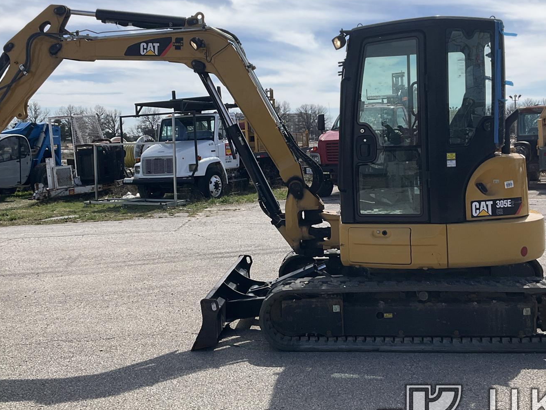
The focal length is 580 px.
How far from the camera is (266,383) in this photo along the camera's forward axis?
4.71m

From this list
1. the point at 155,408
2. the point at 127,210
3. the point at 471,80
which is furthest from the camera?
the point at 127,210

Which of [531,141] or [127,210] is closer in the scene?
[127,210]

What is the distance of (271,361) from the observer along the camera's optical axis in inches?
204

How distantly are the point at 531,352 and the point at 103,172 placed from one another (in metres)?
18.8

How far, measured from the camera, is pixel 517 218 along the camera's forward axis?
5338 mm

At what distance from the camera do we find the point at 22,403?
447 cm

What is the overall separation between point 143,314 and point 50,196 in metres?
14.5

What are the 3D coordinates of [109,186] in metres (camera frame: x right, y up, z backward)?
(-6.05, 0.68, -21.51)

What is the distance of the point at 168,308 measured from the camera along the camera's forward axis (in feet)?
22.3

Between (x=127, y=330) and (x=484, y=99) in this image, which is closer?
(x=484, y=99)

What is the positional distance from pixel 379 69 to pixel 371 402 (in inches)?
111

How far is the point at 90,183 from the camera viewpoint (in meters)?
21.4

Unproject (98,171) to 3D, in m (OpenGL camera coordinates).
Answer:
(-6.49, 1.25, -21.52)

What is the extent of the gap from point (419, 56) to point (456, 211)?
4.63 feet

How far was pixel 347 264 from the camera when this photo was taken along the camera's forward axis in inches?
218

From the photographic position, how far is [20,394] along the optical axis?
4652mm

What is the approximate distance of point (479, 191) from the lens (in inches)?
205

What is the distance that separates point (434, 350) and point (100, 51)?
4.62 meters

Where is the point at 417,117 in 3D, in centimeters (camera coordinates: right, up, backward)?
(129, 78, -514)

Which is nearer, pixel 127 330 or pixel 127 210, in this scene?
pixel 127 330

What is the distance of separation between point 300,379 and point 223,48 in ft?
11.5

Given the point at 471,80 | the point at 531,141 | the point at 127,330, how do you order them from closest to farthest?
1. the point at 471,80
2. the point at 127,330
3. the point at 531,141
